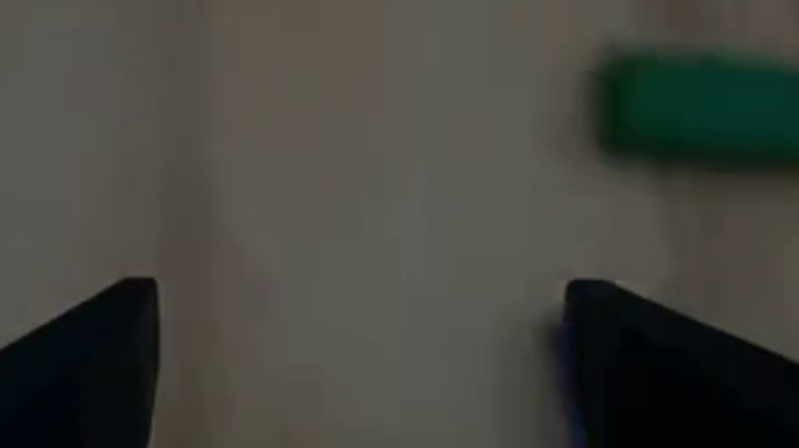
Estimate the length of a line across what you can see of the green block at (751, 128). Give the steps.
True size ≈ 2.7 cm
Edges: (750, 167), (753, 59)
Size in the image = √((753 − 750)² + (167 − 59)²) = 108 px
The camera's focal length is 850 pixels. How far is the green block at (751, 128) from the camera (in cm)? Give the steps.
Distance from the camera = focal length × true size ÷ size in the image = 850 × 2.7 ÷ 108 = 21.2 cm
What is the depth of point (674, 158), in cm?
21.5
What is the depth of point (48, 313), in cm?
18.8
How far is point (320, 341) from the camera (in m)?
0.192
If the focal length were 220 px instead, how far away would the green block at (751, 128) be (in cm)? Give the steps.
Distance from the camera = focal length × true size ÷ size in the image = 220 × 2.7 ÷ 108 = 5.5 cm
